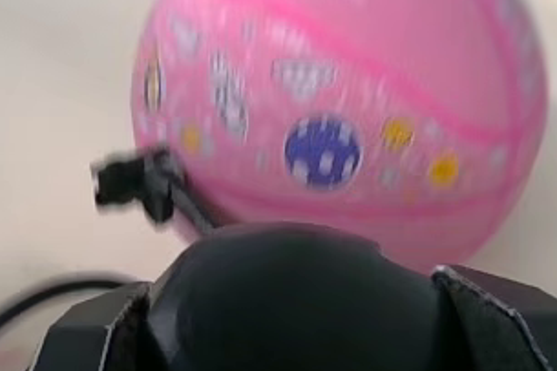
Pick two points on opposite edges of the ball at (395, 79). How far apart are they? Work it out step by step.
Physical size ≈ 16.6 cm
Opposite edges: (150, 18), (546, 117)
Apparent size = √((546 - 150)² + (117 - 18)²) = 408 px
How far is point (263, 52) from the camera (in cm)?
25.5
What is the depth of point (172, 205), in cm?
25.9
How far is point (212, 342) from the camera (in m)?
0.077
